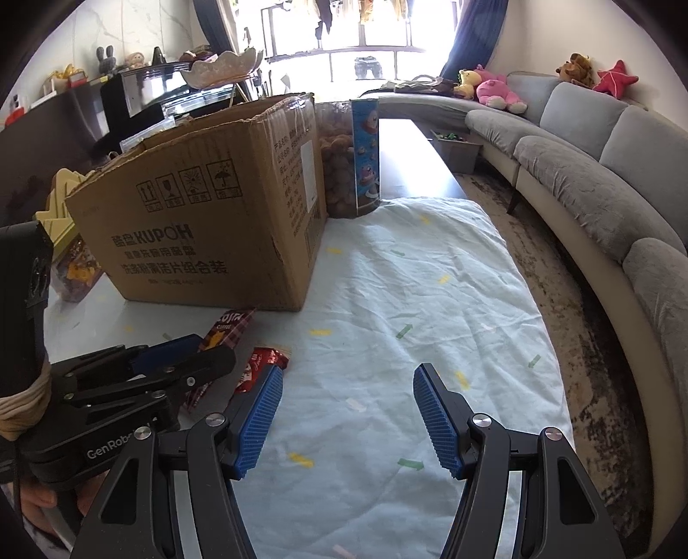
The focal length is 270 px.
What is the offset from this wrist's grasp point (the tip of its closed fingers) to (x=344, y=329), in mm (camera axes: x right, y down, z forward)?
(-4, -12, 67)

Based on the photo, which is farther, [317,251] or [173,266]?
[317,251]

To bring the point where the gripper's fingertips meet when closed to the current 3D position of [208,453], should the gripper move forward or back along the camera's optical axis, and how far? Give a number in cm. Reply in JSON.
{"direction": "back", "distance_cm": 7.1}

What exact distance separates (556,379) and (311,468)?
0.183 metres

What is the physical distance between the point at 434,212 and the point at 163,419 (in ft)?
1.009

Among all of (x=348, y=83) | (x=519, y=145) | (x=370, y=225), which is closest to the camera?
(x=370, y=225)

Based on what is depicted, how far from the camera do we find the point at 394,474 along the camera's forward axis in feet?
0.401

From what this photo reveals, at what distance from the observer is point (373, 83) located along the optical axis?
2.945 m

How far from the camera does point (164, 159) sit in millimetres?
110

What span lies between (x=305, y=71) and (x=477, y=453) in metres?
4.359

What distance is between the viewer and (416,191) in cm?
35.6

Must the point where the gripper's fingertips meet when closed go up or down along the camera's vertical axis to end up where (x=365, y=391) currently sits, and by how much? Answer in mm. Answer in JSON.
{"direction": "down", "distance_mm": 24}

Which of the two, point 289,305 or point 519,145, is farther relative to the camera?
point 519,145

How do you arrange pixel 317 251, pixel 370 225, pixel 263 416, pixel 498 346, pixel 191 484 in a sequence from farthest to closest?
pixel 370 225 → pixel 317 251 → pixel 498 346 → pixel 263 416 → pixel 191 484

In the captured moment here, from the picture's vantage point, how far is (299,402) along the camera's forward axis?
0.517ft

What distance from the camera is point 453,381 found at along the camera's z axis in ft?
0.520

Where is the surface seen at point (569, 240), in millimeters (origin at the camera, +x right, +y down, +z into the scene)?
(715, -179, 618)

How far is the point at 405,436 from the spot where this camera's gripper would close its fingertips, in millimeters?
57

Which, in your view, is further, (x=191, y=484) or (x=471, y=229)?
(x=471, y=229)

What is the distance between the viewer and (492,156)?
1.104 meters

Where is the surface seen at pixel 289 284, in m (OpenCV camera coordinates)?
(-0.041, -0.009, 0.185)

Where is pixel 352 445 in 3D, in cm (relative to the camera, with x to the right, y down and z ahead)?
(0.3, 8.7, 13.7)

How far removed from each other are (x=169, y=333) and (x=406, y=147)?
22.46 inches

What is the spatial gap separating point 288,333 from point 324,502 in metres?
0.123

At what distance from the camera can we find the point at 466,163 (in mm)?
1301

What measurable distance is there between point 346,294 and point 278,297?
57 millimetres

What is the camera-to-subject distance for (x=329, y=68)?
2782mm
